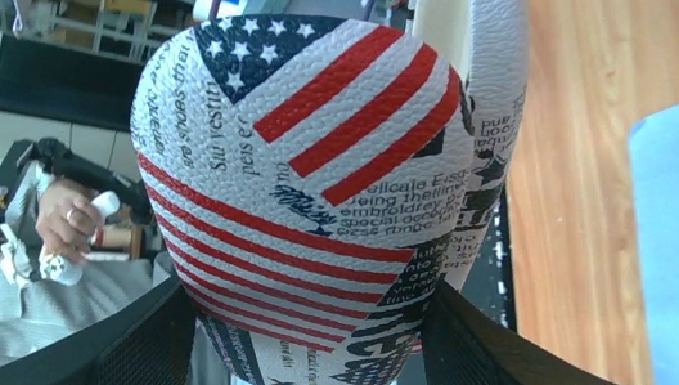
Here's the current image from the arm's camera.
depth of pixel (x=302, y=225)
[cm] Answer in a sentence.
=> Its depth is about 9.4cm.
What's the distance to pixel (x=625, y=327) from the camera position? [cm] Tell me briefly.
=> Approximately 25.8cm.
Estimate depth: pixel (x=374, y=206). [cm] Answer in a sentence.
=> It's roughly 8.9cm from the lens.
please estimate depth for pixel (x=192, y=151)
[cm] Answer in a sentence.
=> It's about 8.7cm away.
